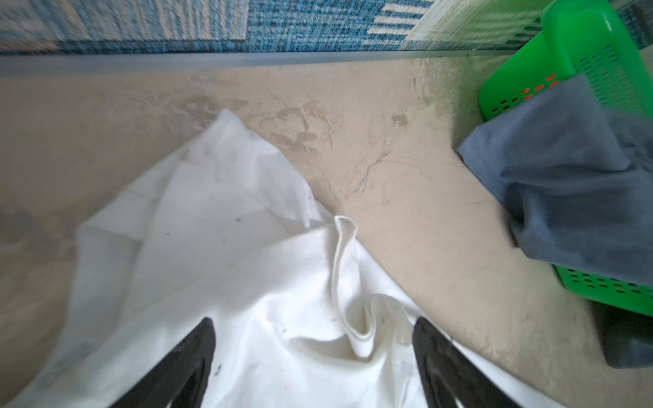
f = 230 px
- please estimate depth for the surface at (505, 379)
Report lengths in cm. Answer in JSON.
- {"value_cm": 23.9}
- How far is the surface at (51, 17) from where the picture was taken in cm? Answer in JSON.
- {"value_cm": 14.5}
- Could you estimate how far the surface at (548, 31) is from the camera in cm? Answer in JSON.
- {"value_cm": 22.3}
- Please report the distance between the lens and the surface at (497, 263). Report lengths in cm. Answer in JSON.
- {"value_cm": 27.4}
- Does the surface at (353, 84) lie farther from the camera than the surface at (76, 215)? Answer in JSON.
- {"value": true}
